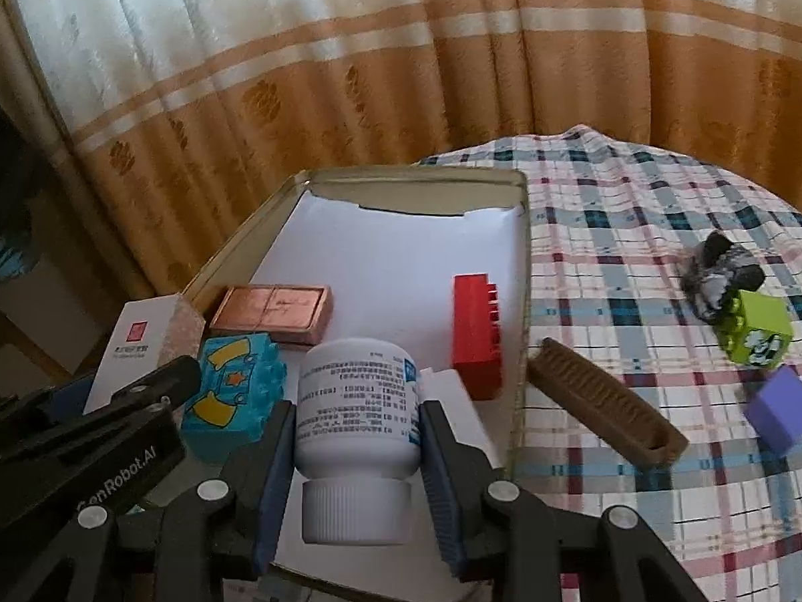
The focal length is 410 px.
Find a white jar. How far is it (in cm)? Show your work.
Pixel: (358, 401)
Edge pixels: (295, 441), (419, 441)
Apparent size = 419 - 295 = 124 px
Real size: about 3.2 cm
Distance = focal length * real size / apparent size = 410 * 3.2 / 124 = 10.6 cm
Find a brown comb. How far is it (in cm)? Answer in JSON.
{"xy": [558, 371], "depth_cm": 19.0}
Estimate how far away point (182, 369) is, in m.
0.16
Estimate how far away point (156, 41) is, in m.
0.58
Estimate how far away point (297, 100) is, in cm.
69.0
